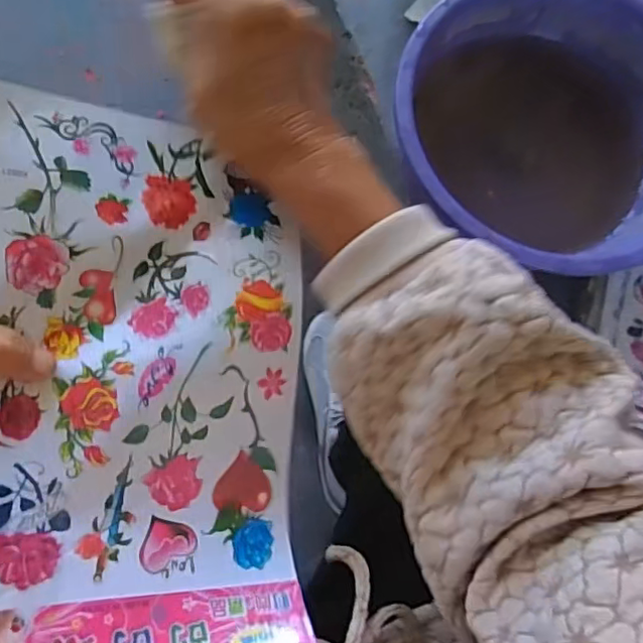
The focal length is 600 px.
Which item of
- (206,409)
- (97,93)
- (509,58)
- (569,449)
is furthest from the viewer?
(97,93)

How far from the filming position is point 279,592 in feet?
0.981

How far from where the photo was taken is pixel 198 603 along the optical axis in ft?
0.919

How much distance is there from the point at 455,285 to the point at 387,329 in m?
0.032

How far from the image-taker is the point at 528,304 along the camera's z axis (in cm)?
26.8

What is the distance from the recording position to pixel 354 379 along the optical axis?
0.293 m

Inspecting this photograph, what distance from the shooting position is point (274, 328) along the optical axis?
12.13 inches

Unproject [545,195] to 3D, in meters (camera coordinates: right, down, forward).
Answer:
(0.204, -0.122, 0.639)

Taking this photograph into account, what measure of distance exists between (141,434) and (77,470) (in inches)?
1.35

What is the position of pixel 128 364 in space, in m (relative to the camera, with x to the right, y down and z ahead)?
(-0.096, 0.021, 0.279)

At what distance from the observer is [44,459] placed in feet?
0.856

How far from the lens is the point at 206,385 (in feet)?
0.963

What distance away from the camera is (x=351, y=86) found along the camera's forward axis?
0.698 metres

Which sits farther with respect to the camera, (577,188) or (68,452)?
(577,188)

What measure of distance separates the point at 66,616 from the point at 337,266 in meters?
0.202

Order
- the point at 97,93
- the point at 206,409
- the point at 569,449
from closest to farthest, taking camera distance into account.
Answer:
1. the point at 569,449
2. the point at 206,409
3. the point at 97,93

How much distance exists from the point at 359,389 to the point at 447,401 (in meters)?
0.045

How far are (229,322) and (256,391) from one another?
0.038 metres

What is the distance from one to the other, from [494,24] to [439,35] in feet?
0.233

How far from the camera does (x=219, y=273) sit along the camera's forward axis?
30.6 centimetres

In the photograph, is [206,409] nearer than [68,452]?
No

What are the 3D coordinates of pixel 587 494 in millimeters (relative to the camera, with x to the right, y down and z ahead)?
(97, 66, 259)

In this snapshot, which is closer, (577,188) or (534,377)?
(534,377)
